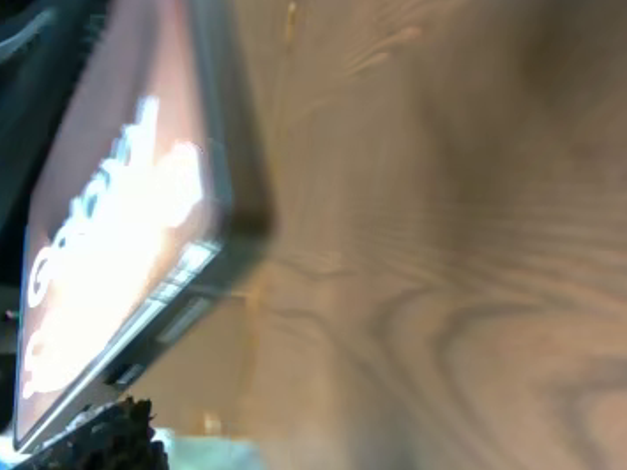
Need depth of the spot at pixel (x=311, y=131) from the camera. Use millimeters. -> That's 687 mm.
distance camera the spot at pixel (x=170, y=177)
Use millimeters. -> Somewhere near 85 mm.
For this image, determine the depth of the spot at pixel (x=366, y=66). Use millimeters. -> 524 mm or so.
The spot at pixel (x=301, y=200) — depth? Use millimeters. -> Roughly 691 mm from the viewpoint.
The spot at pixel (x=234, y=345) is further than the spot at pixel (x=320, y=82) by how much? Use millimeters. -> It's 196 mm farther away.
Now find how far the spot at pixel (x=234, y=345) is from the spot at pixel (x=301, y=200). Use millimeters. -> 293 mm
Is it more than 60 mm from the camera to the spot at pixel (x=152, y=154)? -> yep
